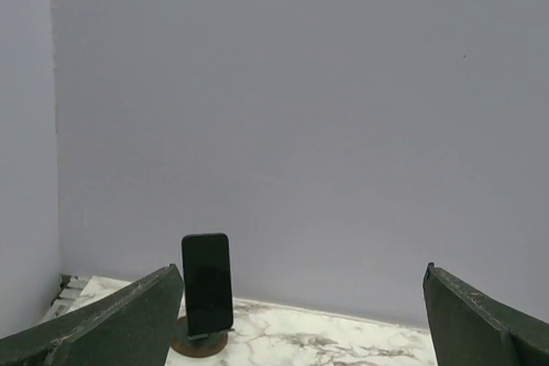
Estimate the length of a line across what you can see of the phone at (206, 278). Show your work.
Real size ≈ 14.6 cm
Endpoints: (204, 235), (210, 333)
Size in the image = √((210 − 204)² + (333 − 235)²) = 98 px
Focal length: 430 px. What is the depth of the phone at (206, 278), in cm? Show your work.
Distance from the camera = focal length × real size / size in the image = 430 × 14.6 / 98 = 64.1 cm
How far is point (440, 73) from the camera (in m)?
0.650
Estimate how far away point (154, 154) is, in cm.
68.0
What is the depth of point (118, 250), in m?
0.748
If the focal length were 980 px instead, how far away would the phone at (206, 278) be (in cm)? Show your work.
Distance from the camera = focal length × real size / size in the image = 980 × 14.6 / 98 = 146.0 cm
